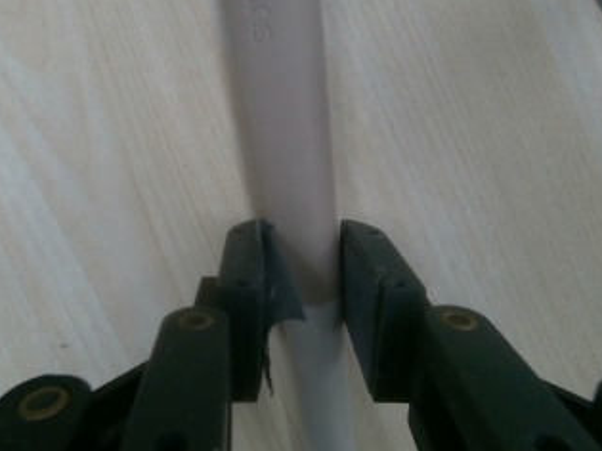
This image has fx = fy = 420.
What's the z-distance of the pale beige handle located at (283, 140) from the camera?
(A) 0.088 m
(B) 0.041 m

A

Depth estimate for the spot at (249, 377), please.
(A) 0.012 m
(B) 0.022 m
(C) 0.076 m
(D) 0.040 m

C

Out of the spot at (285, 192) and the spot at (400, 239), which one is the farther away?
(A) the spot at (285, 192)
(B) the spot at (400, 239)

B

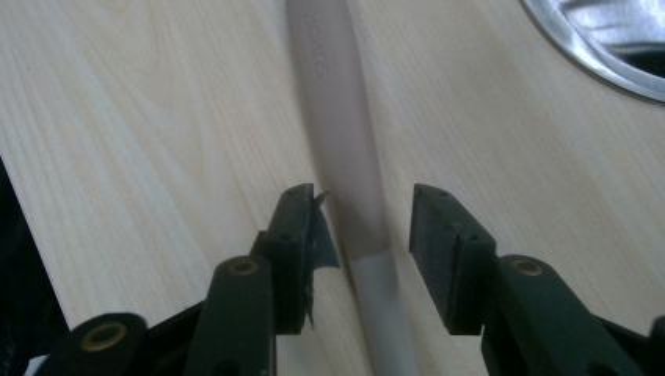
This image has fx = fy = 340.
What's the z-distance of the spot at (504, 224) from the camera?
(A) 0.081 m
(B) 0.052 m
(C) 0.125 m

C

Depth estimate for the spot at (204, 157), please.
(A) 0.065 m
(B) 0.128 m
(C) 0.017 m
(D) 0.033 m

B

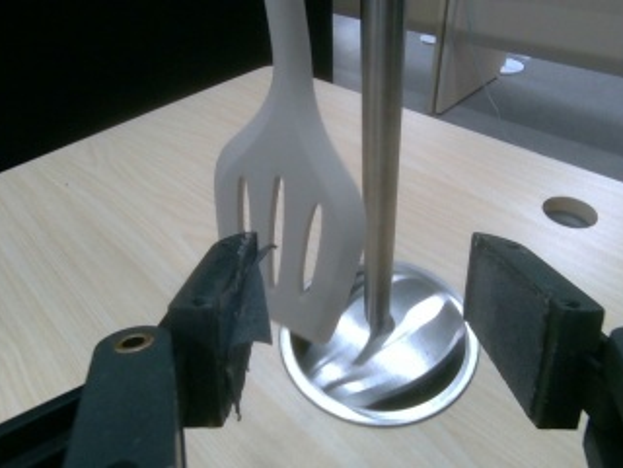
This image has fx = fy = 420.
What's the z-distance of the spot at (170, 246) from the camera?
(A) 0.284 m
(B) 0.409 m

B

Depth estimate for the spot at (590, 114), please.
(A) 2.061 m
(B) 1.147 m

A

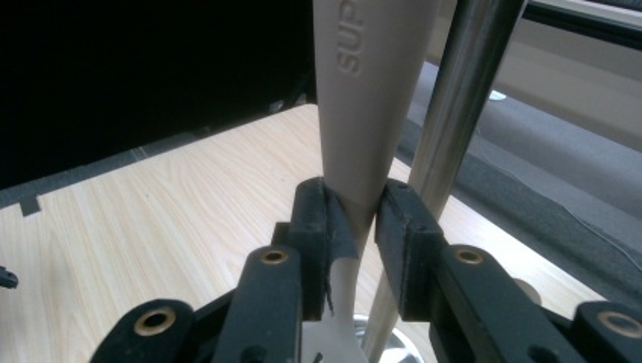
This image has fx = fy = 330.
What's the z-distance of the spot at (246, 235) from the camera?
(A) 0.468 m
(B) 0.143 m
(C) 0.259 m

A

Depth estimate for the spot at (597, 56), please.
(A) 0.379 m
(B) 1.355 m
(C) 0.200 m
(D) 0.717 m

B

